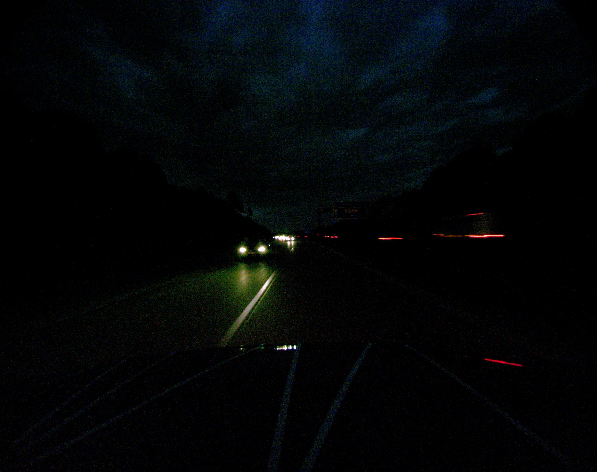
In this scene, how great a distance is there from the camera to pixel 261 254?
48.6ft

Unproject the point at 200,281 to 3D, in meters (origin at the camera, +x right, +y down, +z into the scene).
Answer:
(-3.96, 1.72, 8.37)

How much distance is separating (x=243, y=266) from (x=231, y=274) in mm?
2456

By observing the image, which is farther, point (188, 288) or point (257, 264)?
point (257, 264)

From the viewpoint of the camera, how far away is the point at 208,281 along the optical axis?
8.16 meters

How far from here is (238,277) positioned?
891 cm

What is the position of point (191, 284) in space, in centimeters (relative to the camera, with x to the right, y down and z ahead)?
(-404, 173, 782)

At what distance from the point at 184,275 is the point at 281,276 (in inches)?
192

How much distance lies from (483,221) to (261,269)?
29.5 m

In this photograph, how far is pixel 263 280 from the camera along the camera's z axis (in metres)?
8.09

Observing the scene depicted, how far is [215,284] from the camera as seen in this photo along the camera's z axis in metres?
7.72

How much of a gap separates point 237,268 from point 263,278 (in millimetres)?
3800

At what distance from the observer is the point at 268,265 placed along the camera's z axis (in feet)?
39.9

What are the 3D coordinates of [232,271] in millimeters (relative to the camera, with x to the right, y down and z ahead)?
(-3356, 1666, 10447)

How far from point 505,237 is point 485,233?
7.47ft

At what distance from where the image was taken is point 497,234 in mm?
25249

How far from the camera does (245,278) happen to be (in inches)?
336

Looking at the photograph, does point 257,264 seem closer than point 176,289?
No

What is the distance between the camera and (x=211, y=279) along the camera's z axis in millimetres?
8546

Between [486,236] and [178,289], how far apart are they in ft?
108
